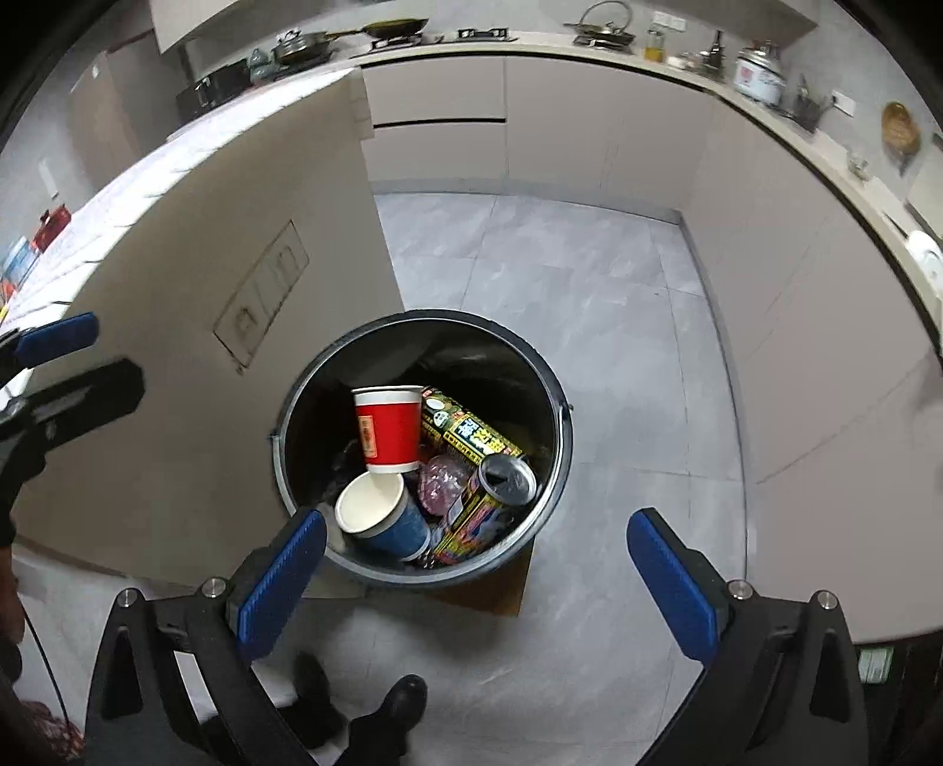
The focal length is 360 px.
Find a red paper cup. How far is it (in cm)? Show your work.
Position in the image: (388, 410)
Opposite edges: (388, 386), (388, 472)
Apparent span = 472 - 386 = 86 px
Actual span: about 8.1 cm
Distance from the camera = focal length * actual span / apparent span = 360 * 8.1 / 86 = 33.9 cm
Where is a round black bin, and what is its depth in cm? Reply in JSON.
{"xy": [457, 352], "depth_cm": 35.6}
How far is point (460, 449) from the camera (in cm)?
36.1
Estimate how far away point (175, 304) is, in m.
0.234
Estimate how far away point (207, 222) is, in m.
0.237
